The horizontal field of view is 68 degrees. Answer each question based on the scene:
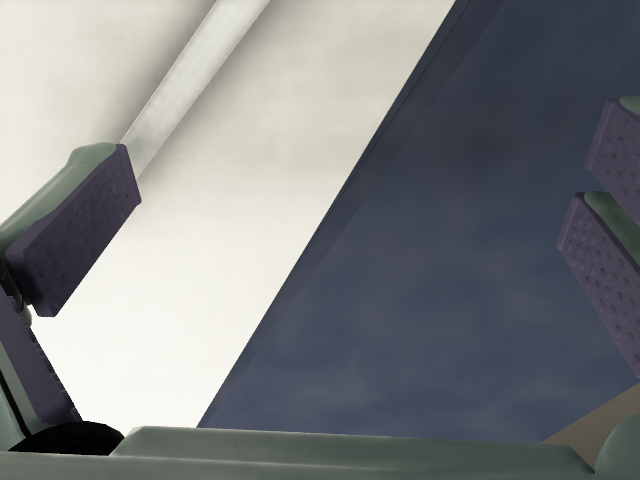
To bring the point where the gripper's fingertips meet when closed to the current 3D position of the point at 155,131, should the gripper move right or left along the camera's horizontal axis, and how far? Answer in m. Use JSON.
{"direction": "left", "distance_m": 0.057}

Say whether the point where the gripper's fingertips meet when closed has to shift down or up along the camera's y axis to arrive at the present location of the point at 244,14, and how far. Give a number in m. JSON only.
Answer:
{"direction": "up", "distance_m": 0.039}

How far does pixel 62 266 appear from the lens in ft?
0.330

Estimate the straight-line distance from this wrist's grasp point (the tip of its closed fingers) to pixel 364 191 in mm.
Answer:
39

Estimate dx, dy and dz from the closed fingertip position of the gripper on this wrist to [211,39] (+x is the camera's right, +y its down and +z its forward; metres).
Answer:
(-0.036, -0.034, -0.007)

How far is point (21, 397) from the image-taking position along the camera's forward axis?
0.063m

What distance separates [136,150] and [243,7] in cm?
5.5

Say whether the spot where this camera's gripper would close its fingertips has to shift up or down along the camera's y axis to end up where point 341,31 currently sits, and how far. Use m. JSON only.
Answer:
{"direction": "up", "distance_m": 0.041}

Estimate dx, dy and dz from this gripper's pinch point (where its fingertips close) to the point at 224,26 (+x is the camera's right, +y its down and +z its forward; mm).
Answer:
(-33, -36, -9)

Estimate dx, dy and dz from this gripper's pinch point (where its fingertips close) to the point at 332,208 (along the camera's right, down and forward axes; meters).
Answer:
(-0.004, 0.006, 0.044)

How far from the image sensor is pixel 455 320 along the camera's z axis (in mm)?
205

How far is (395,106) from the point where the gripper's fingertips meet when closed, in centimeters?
3.4

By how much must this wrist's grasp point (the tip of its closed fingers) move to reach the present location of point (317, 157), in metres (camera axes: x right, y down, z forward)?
(-0.009, -0.010, 0.028)

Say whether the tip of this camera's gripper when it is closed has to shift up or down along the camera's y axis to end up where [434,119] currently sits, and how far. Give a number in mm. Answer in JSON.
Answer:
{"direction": "up", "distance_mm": 21}

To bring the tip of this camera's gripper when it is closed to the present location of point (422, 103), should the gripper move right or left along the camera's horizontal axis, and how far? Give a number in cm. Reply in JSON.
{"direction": "right", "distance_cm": 2.3}

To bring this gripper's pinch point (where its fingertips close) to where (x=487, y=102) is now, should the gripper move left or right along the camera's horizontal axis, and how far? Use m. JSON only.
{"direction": "right", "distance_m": 0.043}

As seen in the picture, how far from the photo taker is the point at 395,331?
0.694 feet

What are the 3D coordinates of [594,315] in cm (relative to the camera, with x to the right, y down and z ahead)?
(11.6, 3.2, 19.9)
